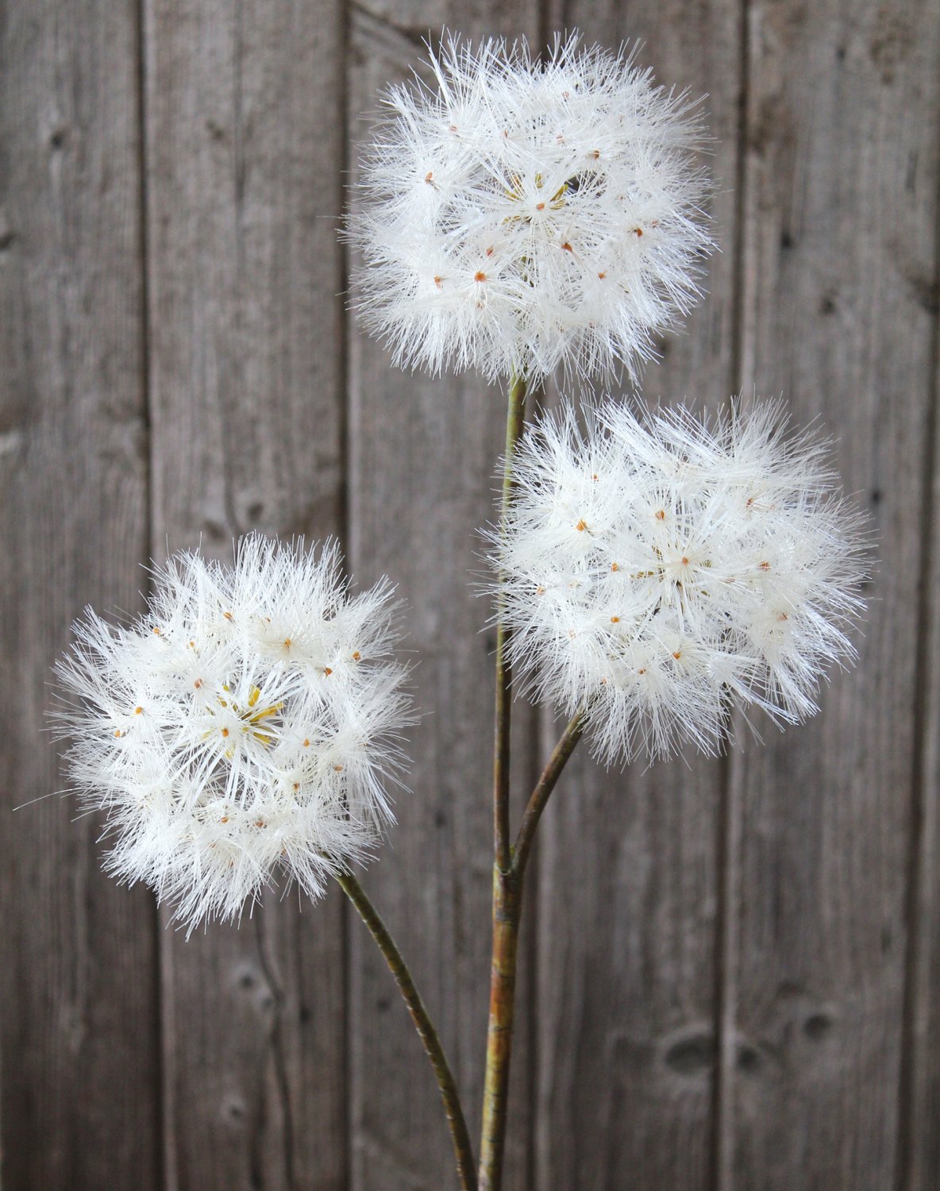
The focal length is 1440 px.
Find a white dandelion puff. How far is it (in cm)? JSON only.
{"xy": [236, 724], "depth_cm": 39.4}
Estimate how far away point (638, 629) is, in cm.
38.7
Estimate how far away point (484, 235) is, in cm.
41.0
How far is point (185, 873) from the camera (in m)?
0.407
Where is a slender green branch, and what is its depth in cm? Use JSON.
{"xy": [504, 642], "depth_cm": 41.9}
